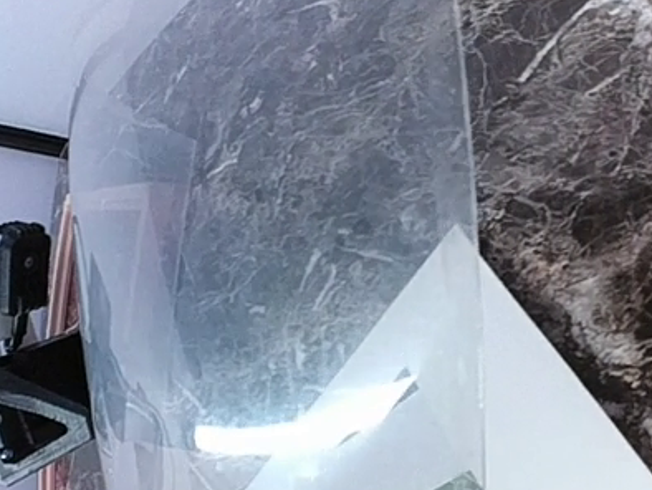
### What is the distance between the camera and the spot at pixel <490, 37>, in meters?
0.209 m

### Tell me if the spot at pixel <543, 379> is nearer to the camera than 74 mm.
nope

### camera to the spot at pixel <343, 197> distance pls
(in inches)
10.3 in

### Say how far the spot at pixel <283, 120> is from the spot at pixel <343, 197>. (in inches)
3.2 in

